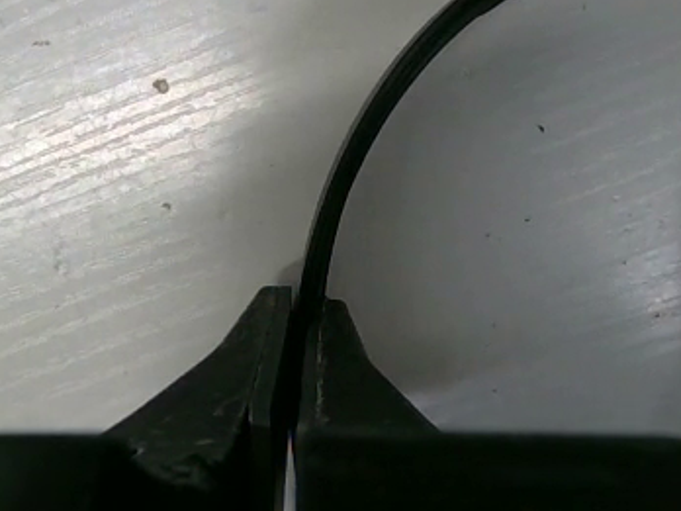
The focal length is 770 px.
**The surface at (408, 112) and the surface at (2, 335): distance in inches? Use a full sentence.**
Taking depth into account, the surface at (408, 112) and the surface at (2, 335) are 3.6 in apart.

**What's the range from the camera to the surface at (2, 335) in inches? Tell me briefly.**
The surface at (2, 335) sits 6.1 in from the camera.

**What's the z-distance of the surface at (406, 190) from the camera in inches? Use a full sentence.**
The picture puts the surface at (406, 190) at a depth of 5.9 in.

**So how far away from us is the surface at (642, 139) in this picture in inches? Use a full sentence.**
The camera sees the surface at (642, 139) at a depth of 5.8 in.

**How far off is the surface at (408, 112) from whoever took this picture in inches? Use a full sentence.**
The range from the camera to the surface at (408, 112) is 5.7 in.

**Depth of the surface at (670, 151) from the viewer in inches? Use a full sentence.**
The camera sees the surface at (670, 151) at a depth of 5.9 in.

**Depth of the surface at (460, 102) from the viewer in inches? Use a full sentence.**
Seen from the camera, the surface at (460, 102) lies at a depth of 5.7 in.

**Less than 13 in from the camera: is that where the surface at (409, 167) is?**
yes

